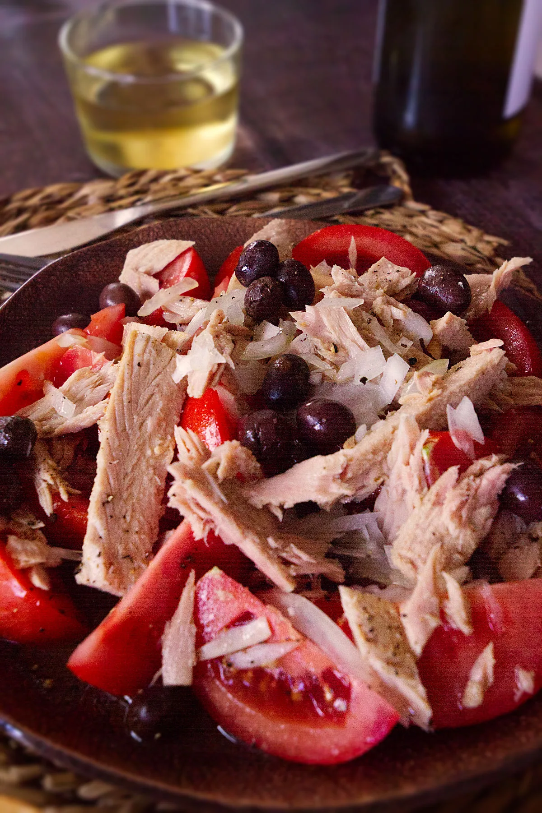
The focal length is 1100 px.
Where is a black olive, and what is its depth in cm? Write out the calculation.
Location: (157, 710)
Endpoints: (128, 729), (189, 689)
Size in pixels = √((189 - 128)² + (729 - 689)²) = 73 px
Actual size ≈ 1.8 cm
Distance = focal length × actual size / size in pixels = 1100 × 1.8 / 73 = 27.1 cm
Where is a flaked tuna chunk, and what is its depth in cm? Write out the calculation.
Location: (133, 462)
Endpoints: (108, 591), (155, 328)
Size in pixels = √((155 - 108)² + (591 - 328)²) = 267 px
Actual size ≈ 7.3 cm
Distance = focal length × actual size / size in pixels = 1100 × 7.3 / 267 = 30.1 cm
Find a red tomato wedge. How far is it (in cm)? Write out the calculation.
Location: (283, 689)
Endpoints: (195, 613), (361, 753)
Size in pixels = √((361 - 195)² + (753 - 613)²) = 217 px
Actual size ≈ 5.2 cm
Distance = focal length × actual size / size in pixels = 1100 × 5.2 / 217 = 26.4 cm
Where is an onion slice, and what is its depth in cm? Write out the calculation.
Location: (321, 633)
Endpoints: (272, 589), (378, 684)
Size in pixels = √((378 - 272)² + (684 - 589)²) = 142 px
Actual size ≈ 3.5 cm
Distance = focal length × actual size / size in pixels = 1100 × 3.5 / 142 = 27.1 cm
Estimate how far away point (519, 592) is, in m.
0.273
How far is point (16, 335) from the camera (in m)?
0.351
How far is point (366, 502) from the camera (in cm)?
30.2
